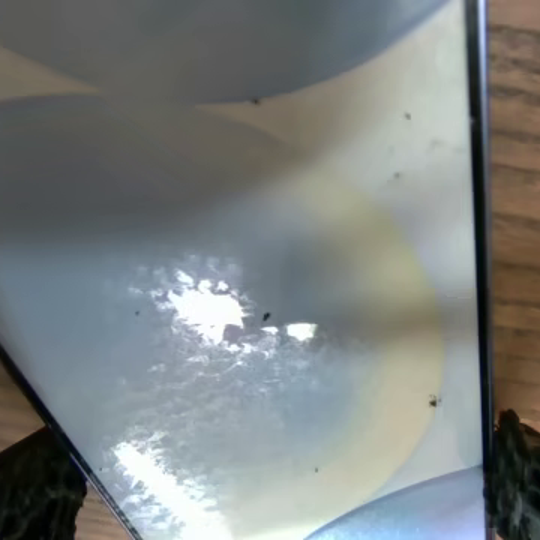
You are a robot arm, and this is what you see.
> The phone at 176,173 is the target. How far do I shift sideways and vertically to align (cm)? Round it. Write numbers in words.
left two centimetres and up five centimetres
